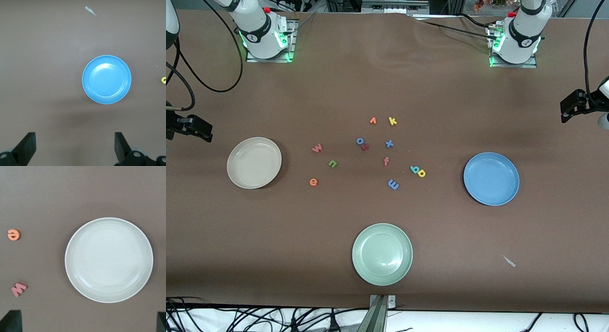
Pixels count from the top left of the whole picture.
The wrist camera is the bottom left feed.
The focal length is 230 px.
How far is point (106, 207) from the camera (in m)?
0.520
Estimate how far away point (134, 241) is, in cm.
52.3
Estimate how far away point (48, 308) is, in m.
0.556
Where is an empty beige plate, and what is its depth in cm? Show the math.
Pixel: (109, 259)
Edges: (64, 260), (153, 260)
Size in pixels = 153 - 64 = 89 px
Physical size ≈ 19.9 cm
Depth = focal length * physical size / size in pixels = 230 * 19.9 / 89 = 51.4 cm
